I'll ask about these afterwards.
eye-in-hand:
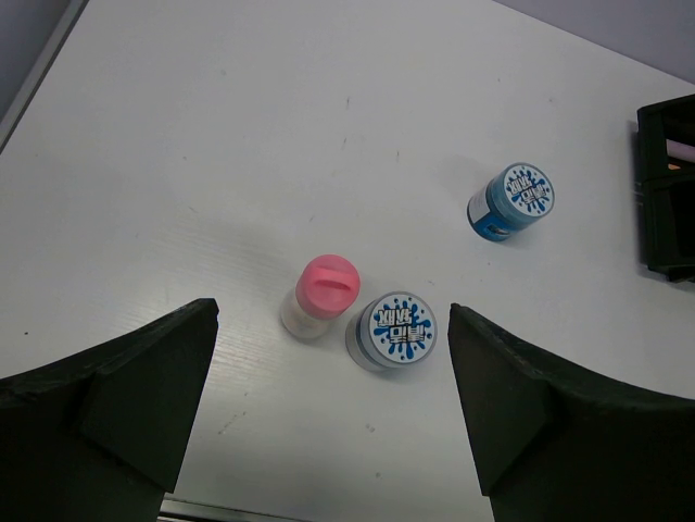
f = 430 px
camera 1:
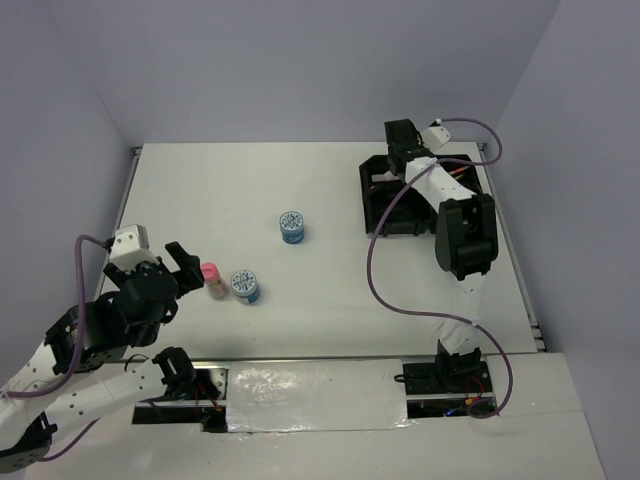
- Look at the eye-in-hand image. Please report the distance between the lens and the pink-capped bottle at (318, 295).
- 0.290 m.
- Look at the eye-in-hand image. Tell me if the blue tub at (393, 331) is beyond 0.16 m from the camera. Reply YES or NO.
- YES.
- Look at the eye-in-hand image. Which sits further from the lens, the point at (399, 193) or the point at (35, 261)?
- The point at (399, 193).
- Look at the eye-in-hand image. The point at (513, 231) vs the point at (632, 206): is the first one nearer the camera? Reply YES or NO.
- YES.
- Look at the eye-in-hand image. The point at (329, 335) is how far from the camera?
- 0.408 m.
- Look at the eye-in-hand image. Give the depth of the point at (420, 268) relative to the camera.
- 0.455 m.
